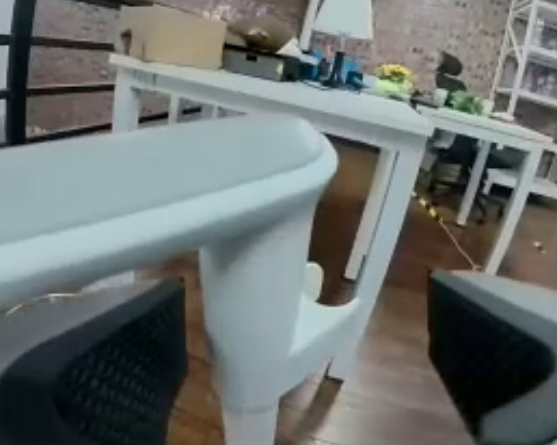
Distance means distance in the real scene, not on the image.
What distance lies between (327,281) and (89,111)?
189.79 inches

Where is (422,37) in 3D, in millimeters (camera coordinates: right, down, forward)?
(1548, -1906, 2869)

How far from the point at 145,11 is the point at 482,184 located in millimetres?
3189

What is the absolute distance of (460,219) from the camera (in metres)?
2.13

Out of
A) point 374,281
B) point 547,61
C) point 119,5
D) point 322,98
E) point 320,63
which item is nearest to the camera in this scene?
point 322,98

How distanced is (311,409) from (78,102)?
540.5 cm

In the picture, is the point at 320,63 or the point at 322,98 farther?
the point at 320,63

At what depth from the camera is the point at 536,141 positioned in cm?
109.9

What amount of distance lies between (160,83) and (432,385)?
1.19m

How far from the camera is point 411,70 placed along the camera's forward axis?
3.06m

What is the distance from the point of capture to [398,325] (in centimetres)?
123.6

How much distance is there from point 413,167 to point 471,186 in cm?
168.7

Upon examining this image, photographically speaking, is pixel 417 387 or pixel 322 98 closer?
pixel 322 98

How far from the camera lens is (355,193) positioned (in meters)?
2.35

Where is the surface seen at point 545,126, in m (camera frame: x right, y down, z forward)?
(2.943, -0.878, 2.819)

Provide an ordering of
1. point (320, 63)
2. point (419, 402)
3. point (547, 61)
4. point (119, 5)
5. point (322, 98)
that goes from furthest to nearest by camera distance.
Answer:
point (547, 61) > point (320, 63) > point (119, 5) > point (419, 402) > point (322, 98)

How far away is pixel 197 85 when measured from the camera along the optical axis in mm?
695

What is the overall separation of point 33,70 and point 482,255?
22.411 ft

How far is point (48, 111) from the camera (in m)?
4.81

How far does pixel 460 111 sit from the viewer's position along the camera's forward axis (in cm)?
144.3

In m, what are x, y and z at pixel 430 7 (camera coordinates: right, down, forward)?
(1.633, -2.204, 2.699)

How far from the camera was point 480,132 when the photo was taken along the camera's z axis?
1165 millimetres

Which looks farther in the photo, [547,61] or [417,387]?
[547,61]
